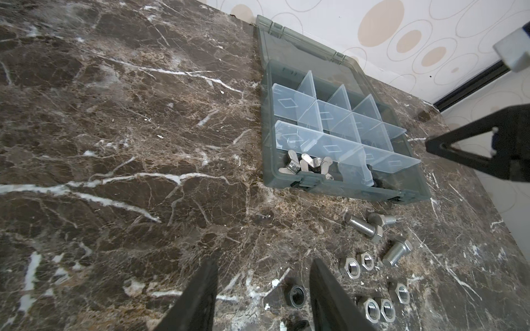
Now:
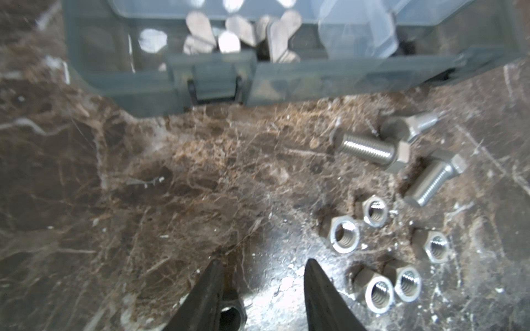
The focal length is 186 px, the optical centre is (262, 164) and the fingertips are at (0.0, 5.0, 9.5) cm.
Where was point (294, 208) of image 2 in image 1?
[326, 249]
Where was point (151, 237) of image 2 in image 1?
[262, 243]
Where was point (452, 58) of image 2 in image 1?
[397, 192]
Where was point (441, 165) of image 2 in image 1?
[400, 244]
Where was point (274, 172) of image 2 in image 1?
[317, 227]
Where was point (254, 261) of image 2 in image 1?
[306, 272]
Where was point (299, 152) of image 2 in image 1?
[328, 220]
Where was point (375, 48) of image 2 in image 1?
[365, 182]
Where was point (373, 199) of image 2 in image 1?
[366, 254]
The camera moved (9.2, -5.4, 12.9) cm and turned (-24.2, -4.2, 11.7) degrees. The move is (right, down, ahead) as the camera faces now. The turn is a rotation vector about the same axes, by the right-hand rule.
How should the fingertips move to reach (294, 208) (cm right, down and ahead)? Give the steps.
In image 1: (326, 249)
Lens distortion: small, but non-square pixels can throw off triangulation
Depth: about 13.5 cm
Right of the camera: about 2.3 cm
Down from the camera: about 3.0 cm
Offset = (right, down, depth) - fingertips = (2.3, 3.0, 13.5) - (0.0, 5.0, 9.5) = (2.3, -2.0, 4.0) cm
Between the fingers? no
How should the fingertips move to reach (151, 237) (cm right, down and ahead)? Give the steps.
In image 1: (262, 243)
Lens distortion: small
Corrected for the turn = (262, 243) rotated by (24.2, 4.2, -11.7) degrees = (282, 158)
Parallax in x = 282 - 151 = 131 px
Pixels from centre = 282 - 262 = 20 px
Depth = (focal length * move right - pixels from centre * move ahead) / parallax = (186 * 9.2 - 20 * 12.9) / 131 = (1711.2 - 258) / 131 = 1453.2 / 131 = 11.1 cm
Right of the camera: about -6.7 cm
Down from the camera: about 4.1 cm
Offset = (right, down, depth) - fingertips = (-6.7, 4.1, 11.1) - (0.0, 5.0, 9.5) = (-6.7, -0.9, 1.6) cm
Between the fingers? no
